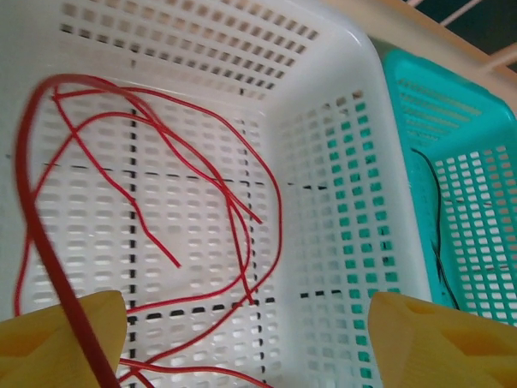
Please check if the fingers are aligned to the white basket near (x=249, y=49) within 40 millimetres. No
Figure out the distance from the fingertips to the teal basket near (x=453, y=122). 413 millimetres
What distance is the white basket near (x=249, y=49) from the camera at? 250 millimetres
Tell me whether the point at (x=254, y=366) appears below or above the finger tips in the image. Below
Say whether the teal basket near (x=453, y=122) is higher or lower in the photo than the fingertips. Higher
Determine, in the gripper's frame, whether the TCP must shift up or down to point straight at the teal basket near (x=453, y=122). Down
